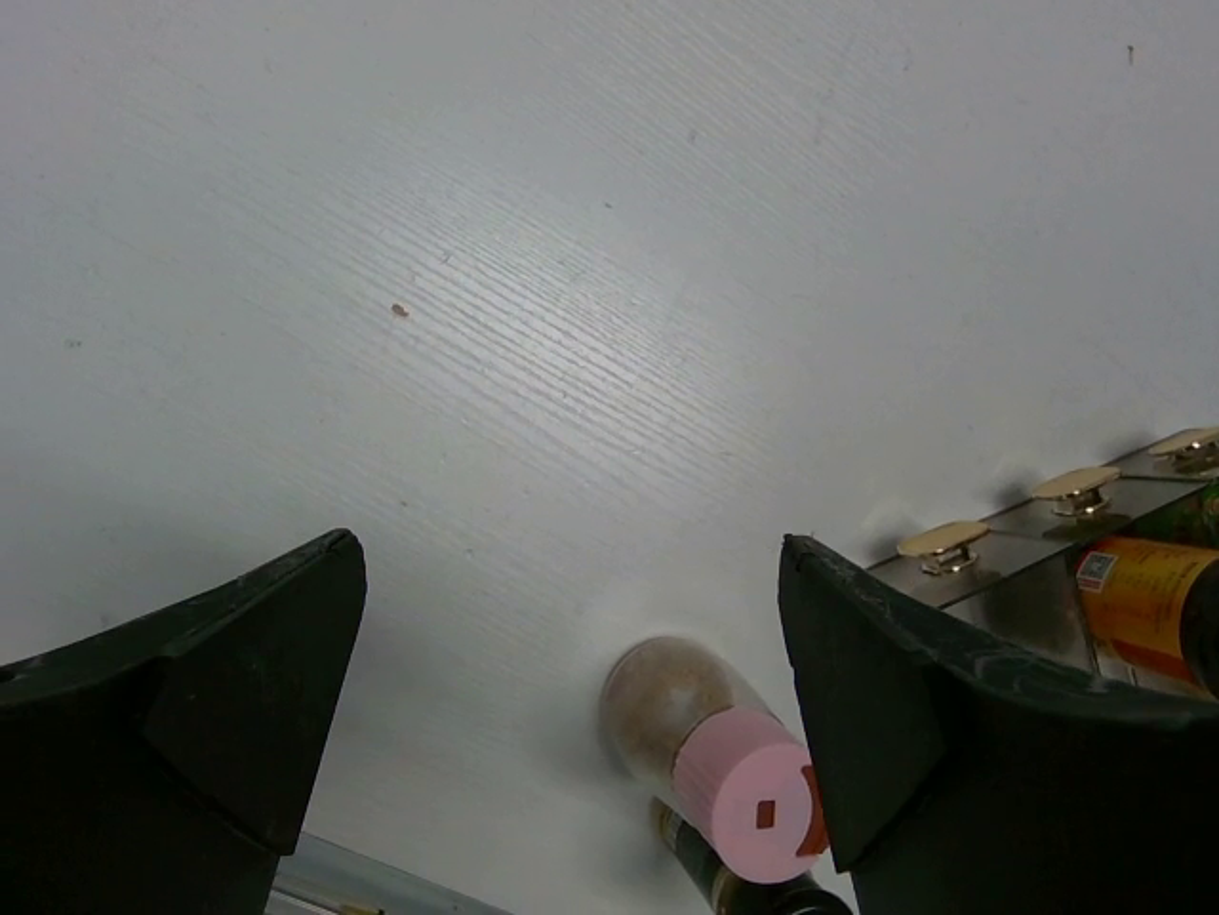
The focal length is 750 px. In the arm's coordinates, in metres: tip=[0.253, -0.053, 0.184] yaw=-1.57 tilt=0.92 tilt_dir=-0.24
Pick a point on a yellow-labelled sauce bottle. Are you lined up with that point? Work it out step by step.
Yellow-labelled sauce bottle: pixel (1149, 595)
Going straight down, the gripper lands at: (462, 503)
Offset right in the image ~ 0.271 m
Offset up in the image ~ -0.036 m
Image right, in the arm's axes = (cos(yaw), sin(yaw)) = (cos(-1.57), sin(-1.57)) = (0.001, -1.000)
Image up, in the arm's axes = (-sin(yaw), cos(yaw)) = (1.000, 0.001)
Move = offset right * image right + offset up * image up = 0.271 * (0.001, -1.000) + (-0.036) * (1.000, 0.001) = (-0.036, -0.271) m
Target = tip + move = (0.253, -0.053) + (-0.036, -0.271) = (0.217, -0.324) m
Distance to move = sqrt((-0.036)**2 + (-0.271)**2) = 0.273 m
Lined up (within 0.02 m)? 0.273 >= 0.02, so no
